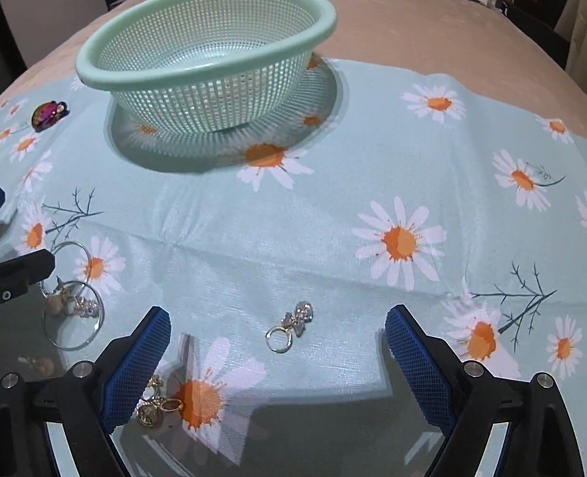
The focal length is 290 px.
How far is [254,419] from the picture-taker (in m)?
0.110

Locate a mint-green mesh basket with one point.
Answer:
[204, 72]

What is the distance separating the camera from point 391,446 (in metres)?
0.101

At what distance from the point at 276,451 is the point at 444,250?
0.436 feet

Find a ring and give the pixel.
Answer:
(299, 316)

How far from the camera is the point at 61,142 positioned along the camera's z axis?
19.4 cm

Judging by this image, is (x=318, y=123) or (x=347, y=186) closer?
(x=347, y=186)

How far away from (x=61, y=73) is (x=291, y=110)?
0.451m

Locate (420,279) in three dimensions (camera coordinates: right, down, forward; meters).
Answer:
(0.067, 0.022, 0.141)

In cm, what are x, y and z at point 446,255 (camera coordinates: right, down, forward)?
(8.6, 1.0, 14.6)

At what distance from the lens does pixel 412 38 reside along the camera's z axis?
0.311 m

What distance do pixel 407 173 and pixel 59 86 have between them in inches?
18.34

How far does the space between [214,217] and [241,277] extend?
41mm

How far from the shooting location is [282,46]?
132 mm

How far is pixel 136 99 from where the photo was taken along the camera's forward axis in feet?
0.477

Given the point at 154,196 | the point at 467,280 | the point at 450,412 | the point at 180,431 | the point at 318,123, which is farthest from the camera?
the point at 318,123

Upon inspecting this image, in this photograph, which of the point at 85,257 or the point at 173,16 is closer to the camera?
the point at 85,257

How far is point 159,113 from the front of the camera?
16.2 centimetres

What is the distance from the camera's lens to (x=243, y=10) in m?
0.229

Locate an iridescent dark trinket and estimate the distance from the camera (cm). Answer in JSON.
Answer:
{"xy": [48, 115], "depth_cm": 22.7}
